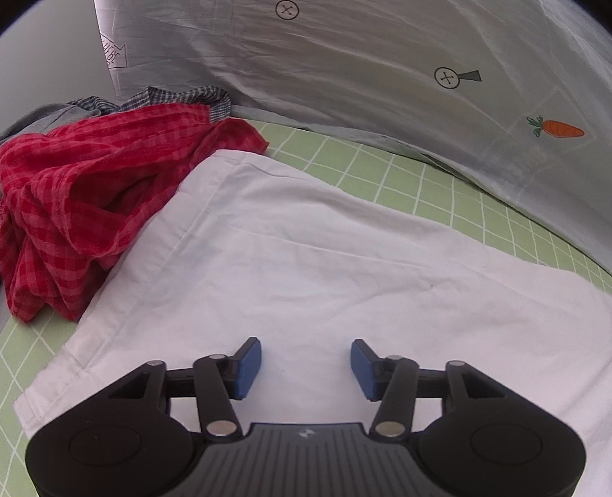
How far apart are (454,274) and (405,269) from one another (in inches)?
1.76

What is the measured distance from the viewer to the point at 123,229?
160 millimetres

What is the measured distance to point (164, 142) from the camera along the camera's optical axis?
17.6cm

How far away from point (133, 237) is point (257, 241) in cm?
9.4

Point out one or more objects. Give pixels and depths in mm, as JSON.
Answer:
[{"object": "blue checked garment", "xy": [183, 96], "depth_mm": 305}, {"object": "white garment", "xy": [306, 260], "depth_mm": 206}, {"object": "green grid mat", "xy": [383, 172], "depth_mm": 277}, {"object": "crumpled red checked garment", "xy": [76, 191], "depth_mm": 127}]

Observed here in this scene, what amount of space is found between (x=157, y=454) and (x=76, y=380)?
159 mm

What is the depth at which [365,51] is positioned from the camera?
0.233m

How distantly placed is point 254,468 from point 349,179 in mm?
260

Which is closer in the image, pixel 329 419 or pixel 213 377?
pixel 213 377

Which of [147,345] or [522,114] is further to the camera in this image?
[522,114]

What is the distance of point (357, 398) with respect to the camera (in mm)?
152

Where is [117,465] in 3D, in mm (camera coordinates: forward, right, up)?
(40, -40, -40)

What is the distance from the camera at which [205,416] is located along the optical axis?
64mm

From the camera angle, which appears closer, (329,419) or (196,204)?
(329,419)

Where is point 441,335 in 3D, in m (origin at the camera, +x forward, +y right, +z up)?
(0.178, 0.092, -0.041)

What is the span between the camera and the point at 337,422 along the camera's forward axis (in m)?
0.144

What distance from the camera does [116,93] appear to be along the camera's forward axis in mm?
384

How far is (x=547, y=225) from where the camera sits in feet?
0.857
